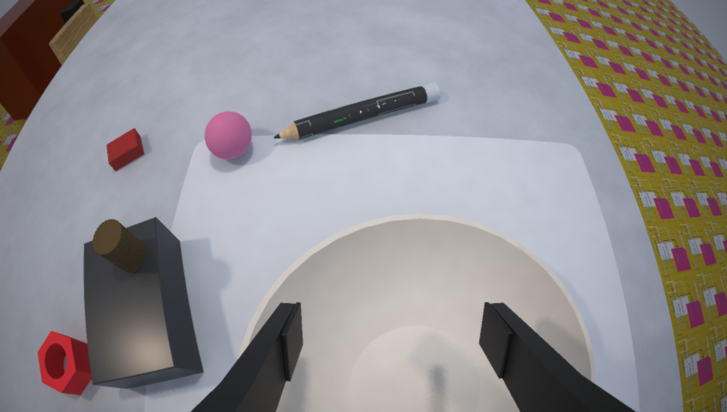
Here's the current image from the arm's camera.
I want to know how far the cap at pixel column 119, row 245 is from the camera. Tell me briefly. Depth: 14.8 centimeters.
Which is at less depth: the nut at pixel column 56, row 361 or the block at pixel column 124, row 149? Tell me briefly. The nut, by the look of it.
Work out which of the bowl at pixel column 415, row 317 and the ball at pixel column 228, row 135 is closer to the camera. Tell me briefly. I'd say the bowl.
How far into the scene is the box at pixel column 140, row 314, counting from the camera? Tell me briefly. Its depth is about 15.7 centimeters.
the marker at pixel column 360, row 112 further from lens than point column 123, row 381 Yes
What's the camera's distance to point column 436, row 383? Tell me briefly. Looks like 17.5 centimeters.
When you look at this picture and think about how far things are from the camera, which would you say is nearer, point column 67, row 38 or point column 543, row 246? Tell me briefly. Point column 543, row 246 is closest.
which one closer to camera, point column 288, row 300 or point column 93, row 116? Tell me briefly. Point column 288, row 300 sits closer.
